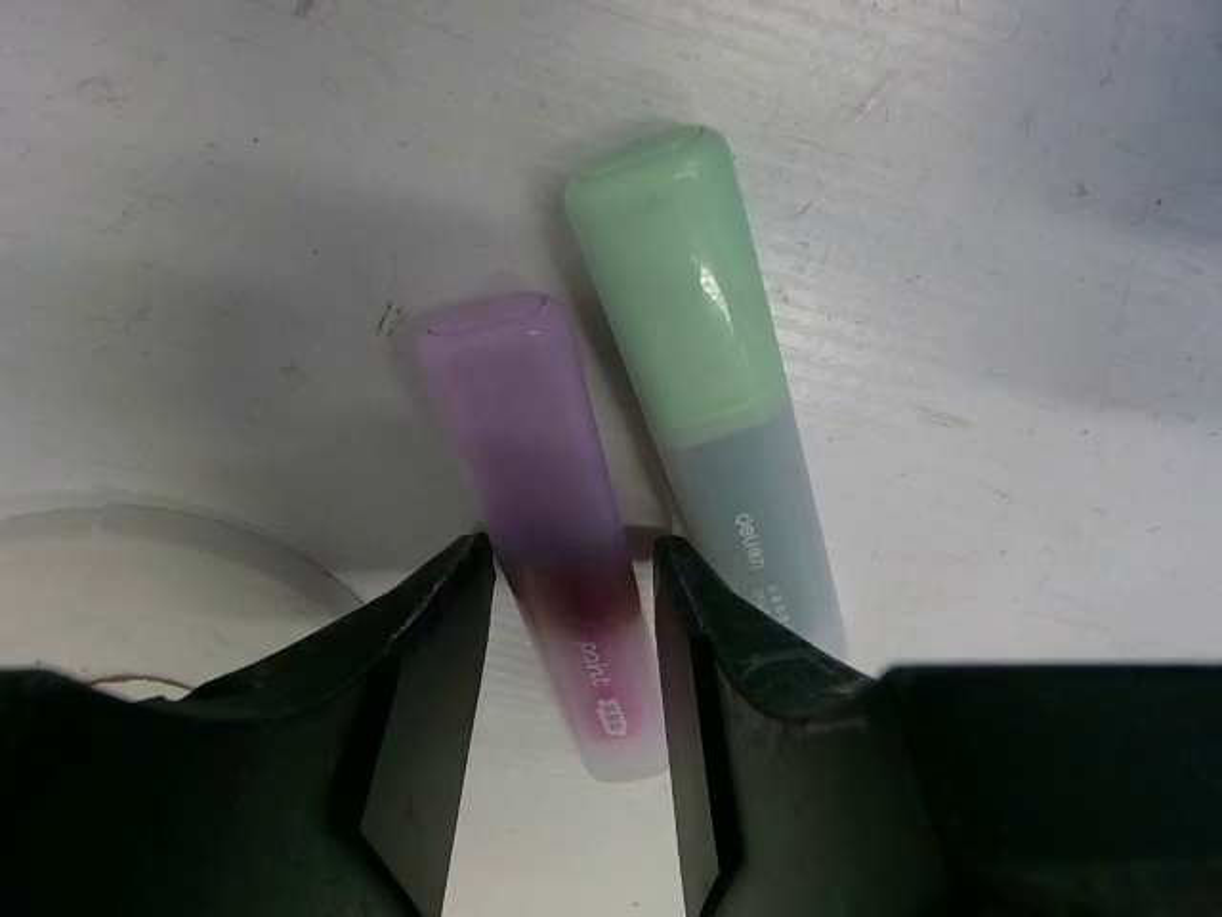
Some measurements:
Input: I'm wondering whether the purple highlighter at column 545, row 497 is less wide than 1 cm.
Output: No
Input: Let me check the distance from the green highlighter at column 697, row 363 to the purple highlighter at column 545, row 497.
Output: roughly 3.4 cm
